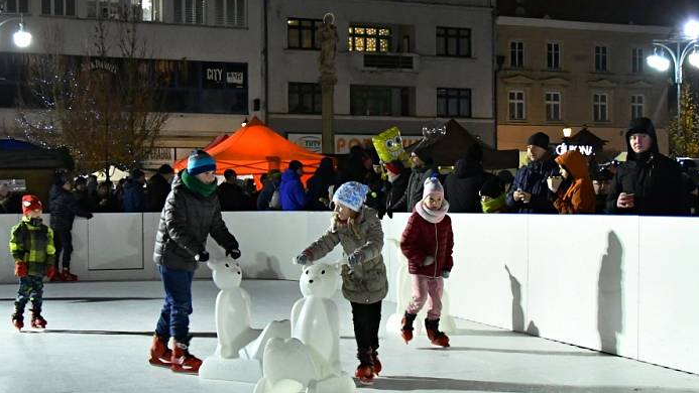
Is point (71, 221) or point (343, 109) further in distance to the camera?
point (343, 109)

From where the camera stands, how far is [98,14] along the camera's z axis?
39.5 m

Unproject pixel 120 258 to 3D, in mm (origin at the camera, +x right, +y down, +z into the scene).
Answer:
(-3950, 1070, 17716)

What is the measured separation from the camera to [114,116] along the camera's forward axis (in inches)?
1361

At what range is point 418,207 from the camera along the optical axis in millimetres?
9036

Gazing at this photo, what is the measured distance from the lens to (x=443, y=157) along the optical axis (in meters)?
20.8

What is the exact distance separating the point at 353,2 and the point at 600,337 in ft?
119

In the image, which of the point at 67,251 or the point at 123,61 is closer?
the point at 67,251

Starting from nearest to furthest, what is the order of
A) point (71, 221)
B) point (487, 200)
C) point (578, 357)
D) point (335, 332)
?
point (335, 332) → point (578, 357) → point (487, 200) → point (71, 221)

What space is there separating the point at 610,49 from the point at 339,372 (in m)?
45.6

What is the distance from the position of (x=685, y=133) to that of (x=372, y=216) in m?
33.0

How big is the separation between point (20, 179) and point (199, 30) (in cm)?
2026

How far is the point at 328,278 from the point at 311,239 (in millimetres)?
9155

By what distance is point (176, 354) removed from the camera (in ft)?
27.1

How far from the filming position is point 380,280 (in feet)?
25.3

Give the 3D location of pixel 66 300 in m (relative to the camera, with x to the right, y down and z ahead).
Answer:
(-3.91, 1.44, 14.18)

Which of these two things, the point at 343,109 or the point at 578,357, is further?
the point at 343,109

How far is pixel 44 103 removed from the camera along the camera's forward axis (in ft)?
118

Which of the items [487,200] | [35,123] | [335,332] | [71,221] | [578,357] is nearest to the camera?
[335,332]

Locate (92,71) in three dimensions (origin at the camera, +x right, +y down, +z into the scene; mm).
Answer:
(-9086, -4436, 36313)

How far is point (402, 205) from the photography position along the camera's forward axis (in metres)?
13.0

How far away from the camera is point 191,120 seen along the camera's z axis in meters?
40.4

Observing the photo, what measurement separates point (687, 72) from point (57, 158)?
42449mm
